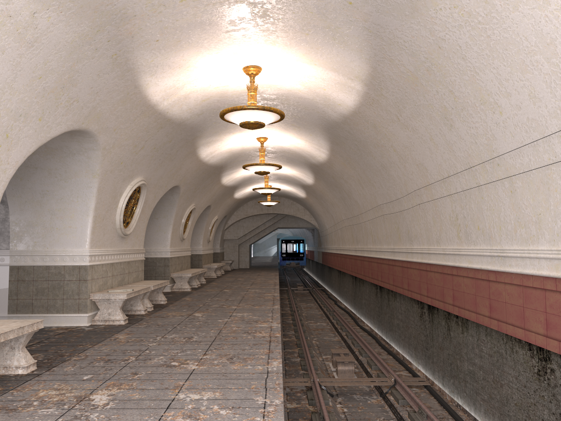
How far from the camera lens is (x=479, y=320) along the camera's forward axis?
6.03m

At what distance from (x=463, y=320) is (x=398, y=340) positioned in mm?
3891

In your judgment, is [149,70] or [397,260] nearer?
[149,70]

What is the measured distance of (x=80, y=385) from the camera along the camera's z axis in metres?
4.45

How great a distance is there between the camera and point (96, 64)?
561 cm

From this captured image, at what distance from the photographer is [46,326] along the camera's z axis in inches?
308

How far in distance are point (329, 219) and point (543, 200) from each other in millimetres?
16261

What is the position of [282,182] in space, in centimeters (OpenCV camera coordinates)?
(10, -119, 2042)

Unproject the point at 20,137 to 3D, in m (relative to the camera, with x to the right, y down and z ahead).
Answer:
(-2.84, -0.80, 5.30)

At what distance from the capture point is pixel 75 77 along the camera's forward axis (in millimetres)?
5517

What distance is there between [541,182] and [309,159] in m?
9.55

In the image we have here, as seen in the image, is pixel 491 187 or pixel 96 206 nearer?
pixel 491 187

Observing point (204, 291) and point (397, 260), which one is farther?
point (204, 291)

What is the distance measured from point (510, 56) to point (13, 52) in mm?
4400

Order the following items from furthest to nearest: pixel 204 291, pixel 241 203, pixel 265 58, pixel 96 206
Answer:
pixel 241 203, pixel 204 291, pixel 96 206, pixel 265 58

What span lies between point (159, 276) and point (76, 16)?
1004 cm

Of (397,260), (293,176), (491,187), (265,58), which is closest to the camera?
(491,187)

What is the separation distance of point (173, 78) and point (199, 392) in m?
4.66

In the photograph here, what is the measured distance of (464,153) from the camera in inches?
228

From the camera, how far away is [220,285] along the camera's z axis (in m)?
15.8

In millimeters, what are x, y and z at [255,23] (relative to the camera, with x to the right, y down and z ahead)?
(-315, -2311, 6001)

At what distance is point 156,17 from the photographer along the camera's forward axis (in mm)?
5420

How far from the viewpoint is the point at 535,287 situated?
4.70 meters
